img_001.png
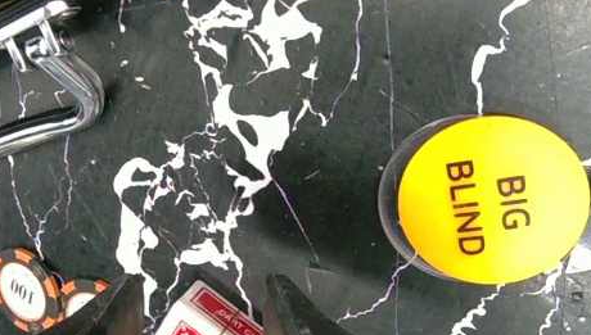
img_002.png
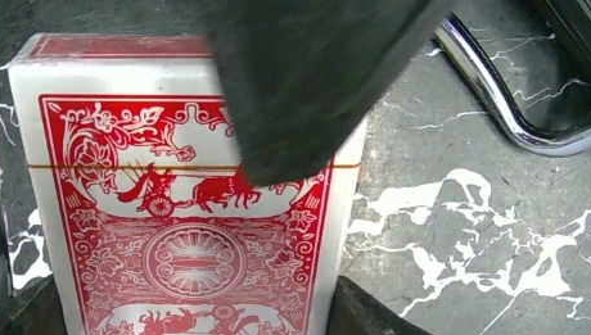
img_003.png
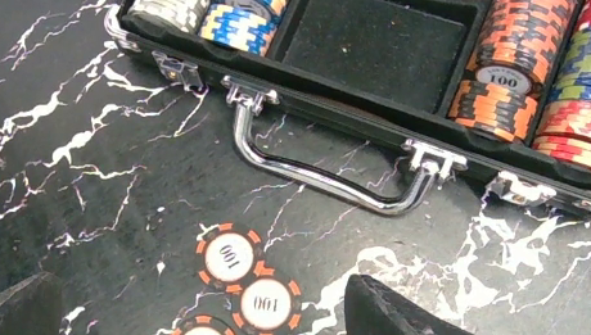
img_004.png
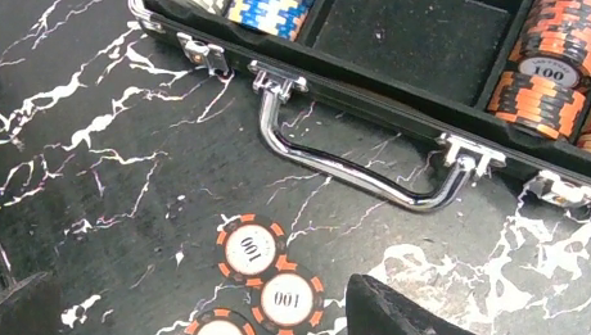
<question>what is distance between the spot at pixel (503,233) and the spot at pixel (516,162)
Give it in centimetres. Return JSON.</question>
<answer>{"estimate_cm": 4.4}</answer>
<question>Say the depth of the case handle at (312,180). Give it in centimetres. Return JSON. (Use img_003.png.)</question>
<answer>{"estimate_cm": 32.0}</answer>
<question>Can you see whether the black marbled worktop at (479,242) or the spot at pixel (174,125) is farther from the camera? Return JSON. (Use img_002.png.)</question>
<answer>{"estimate": "black marbled worktop at (479,242)"}</answer>
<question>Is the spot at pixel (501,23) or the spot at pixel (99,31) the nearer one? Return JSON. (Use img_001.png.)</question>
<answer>{"estimate": "spot at pixel (501,23)"}</answer>
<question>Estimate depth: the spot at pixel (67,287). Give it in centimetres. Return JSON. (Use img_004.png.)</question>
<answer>{"estimate_cm": 30.8}</answer>
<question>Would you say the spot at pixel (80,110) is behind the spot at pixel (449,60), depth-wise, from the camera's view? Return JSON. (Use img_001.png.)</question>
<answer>{"estimate": true}</answer>
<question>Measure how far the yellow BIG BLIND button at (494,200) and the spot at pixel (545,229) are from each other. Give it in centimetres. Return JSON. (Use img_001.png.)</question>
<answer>{"estimate_cm": 1.5}</answer>
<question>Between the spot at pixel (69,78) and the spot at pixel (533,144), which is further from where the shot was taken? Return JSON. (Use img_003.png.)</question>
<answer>{"estimate": "spot at pixel (69,78)"}</answer>
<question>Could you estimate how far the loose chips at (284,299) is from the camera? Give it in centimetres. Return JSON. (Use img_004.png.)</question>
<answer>{"estimate_cm": 29.7}</answer>
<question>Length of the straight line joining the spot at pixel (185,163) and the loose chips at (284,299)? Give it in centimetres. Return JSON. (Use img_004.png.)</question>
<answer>{"estimate_cm": 9.7}</answer>
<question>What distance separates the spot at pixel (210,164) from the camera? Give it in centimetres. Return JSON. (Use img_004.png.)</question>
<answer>{"estimate_cm": 32.2}</answer>
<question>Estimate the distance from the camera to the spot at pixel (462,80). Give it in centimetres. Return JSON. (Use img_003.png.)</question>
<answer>{"estimate_cm": 31.3}</answer>
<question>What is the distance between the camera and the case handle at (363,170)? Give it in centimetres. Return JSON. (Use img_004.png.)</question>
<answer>{"estimate_cm": 30.8}</answer>
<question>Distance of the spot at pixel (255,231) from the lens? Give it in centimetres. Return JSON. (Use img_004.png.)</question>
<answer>{"estimate_cm": 30.7}</answer>
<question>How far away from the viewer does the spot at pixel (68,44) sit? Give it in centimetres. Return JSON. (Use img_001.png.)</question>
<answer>{"estimate_cm": 16.3}</answer>
